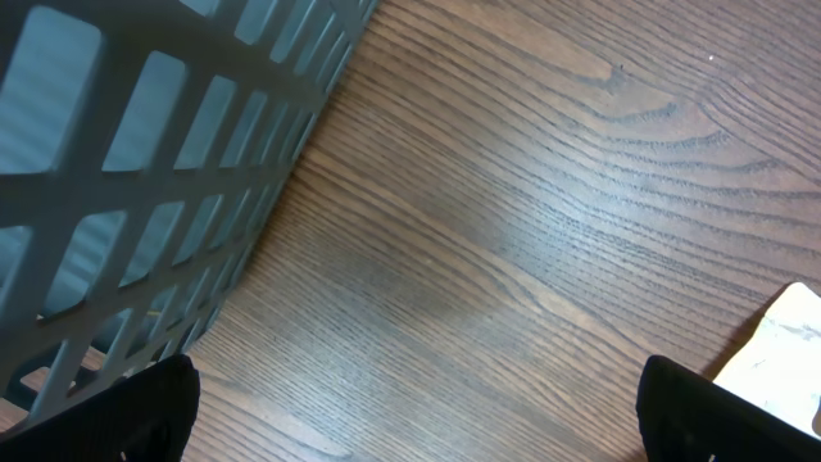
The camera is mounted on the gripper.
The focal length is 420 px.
[INFO] the grey basket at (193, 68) horizontal side vs hand: left
[INFO] forward gap from fingertips along the approach axis to the grey basket: 28 millimetres
